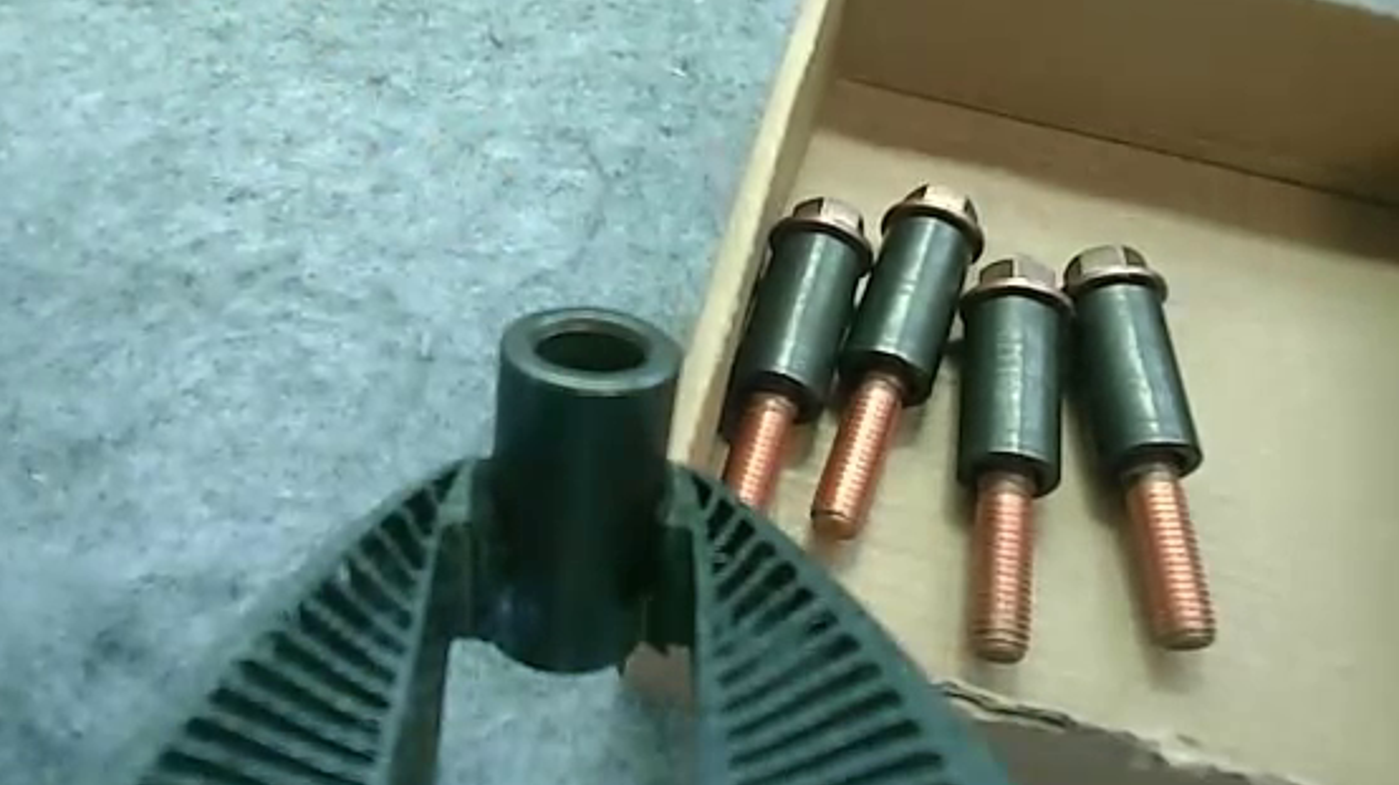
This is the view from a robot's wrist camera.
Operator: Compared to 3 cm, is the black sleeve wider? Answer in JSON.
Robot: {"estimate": false}
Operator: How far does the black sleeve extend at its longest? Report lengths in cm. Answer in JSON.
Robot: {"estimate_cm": 3.9}
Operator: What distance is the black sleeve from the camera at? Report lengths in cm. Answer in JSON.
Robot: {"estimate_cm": 11.3}
